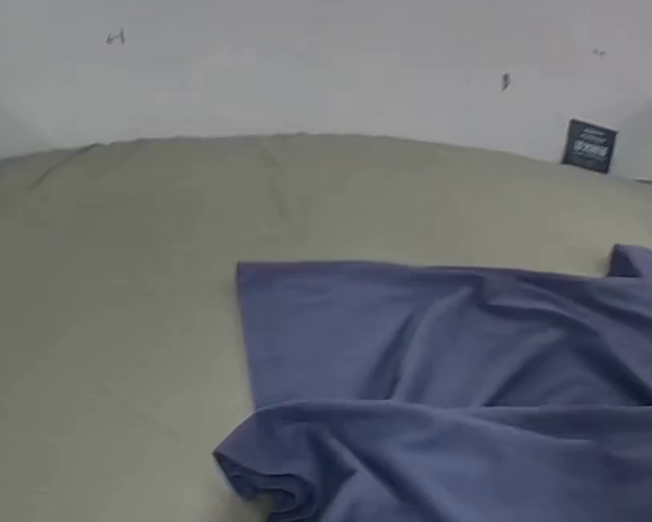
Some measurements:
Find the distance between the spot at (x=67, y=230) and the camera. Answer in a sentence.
The spot at (x=67, y=230) appears at a camera distance of 54.3 cm.
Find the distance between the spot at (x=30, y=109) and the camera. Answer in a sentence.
The spot at (x=30, y=109) appears at a camera distance of 106.5 cm.
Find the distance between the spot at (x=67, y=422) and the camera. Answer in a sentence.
The spot at (x=67, y=422) appears at a camera distance of 26.1 cm.
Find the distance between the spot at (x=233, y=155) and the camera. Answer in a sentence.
The spot at (x=233, y=155) appears at a camera distance of 85.7 cm.
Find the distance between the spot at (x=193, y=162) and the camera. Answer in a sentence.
The spot at (x=193, y=162) appears at a camera distance of 81.5 cm.
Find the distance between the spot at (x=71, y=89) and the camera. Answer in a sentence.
The spot at (x=71, y=89) appears at a camera distance of 106.1 cm.
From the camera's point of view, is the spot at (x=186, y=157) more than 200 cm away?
No.
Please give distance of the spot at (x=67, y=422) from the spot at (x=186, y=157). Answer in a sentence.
Between the spot at (x=67, y=422) and the spot at (x=186, y=157), the distance is 68.2 cm.
